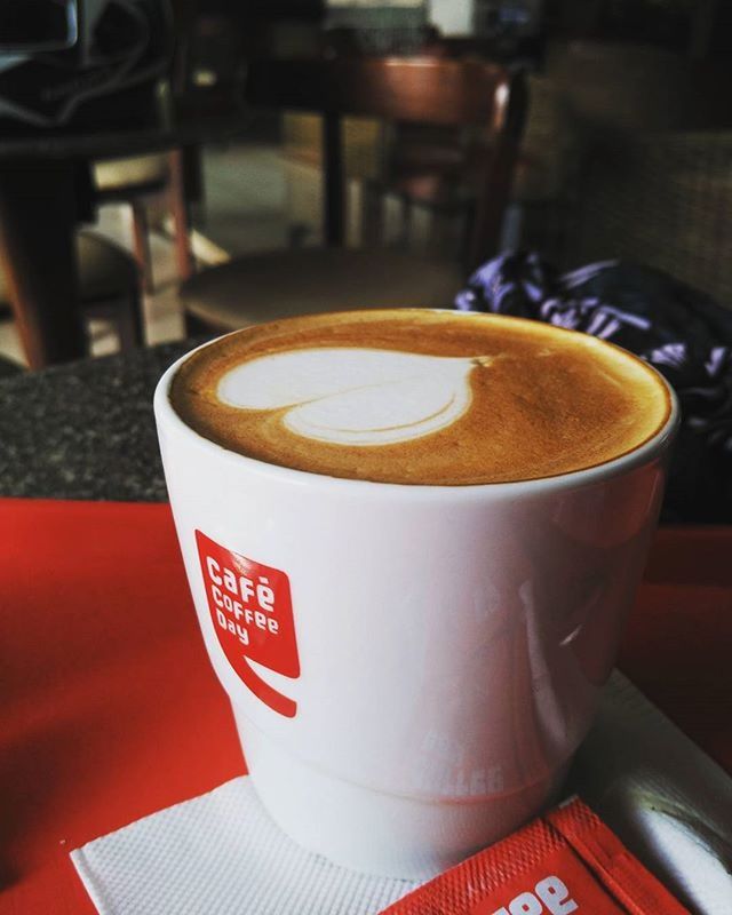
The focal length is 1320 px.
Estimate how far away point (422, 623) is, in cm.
48.7
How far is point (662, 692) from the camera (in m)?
0.653
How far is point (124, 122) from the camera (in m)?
1.619
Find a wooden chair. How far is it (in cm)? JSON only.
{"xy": [366, 268], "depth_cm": 188.5}
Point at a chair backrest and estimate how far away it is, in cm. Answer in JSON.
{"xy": [404, 105], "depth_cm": 204.8}
